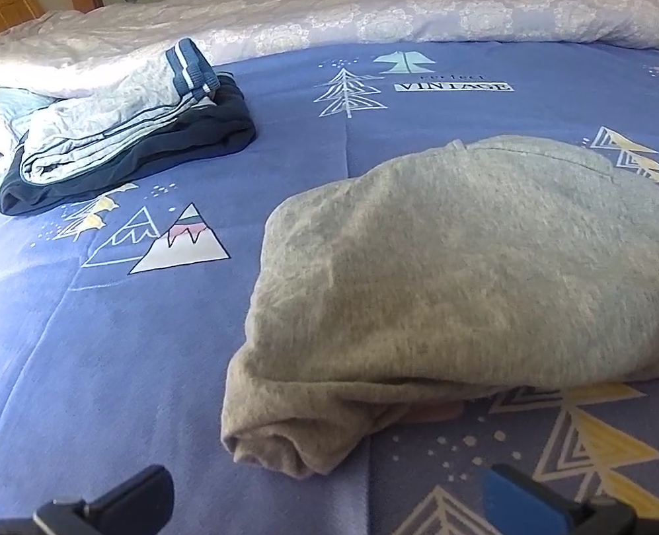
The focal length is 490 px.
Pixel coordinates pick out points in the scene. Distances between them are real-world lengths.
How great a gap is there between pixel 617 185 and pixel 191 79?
47.0 cm

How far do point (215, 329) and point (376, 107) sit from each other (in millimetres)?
414

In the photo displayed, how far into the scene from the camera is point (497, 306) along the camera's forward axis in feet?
0.79

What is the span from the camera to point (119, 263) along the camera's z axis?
420 millimetres

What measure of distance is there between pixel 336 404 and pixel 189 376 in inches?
4.78

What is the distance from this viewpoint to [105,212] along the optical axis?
499 millimetres

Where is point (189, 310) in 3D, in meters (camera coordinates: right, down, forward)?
(-0.102, 0.029, 0.350)

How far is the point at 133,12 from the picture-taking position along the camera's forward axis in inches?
54.95

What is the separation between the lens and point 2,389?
30.7 cm

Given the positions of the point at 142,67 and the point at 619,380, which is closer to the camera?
the point at 619,380

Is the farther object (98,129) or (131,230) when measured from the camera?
(98,129)

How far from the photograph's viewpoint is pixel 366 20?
86.7 centimetres

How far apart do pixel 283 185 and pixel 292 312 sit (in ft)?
0.81

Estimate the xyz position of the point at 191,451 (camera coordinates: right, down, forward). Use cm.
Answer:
(-7.5, 9.7, 24.7)

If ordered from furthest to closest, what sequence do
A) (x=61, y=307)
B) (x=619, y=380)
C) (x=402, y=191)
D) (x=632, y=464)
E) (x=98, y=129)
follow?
(x=98, y=129) → (x=61, y=307) → (x=402, y=191) → (x=619, y=380) → (x=632, y=464)

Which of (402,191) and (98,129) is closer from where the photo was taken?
(402,191)

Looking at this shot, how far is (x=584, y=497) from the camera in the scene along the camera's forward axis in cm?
19.0

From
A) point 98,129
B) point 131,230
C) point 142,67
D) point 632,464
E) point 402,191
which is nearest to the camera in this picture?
point 632,464

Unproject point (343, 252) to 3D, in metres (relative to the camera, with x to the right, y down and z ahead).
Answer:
(0.008, -0.009, 0.291)

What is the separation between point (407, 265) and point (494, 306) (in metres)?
0.06

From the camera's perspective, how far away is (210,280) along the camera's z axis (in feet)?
1.23

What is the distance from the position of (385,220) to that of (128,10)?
1.58 m

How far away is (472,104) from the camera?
2.012ft
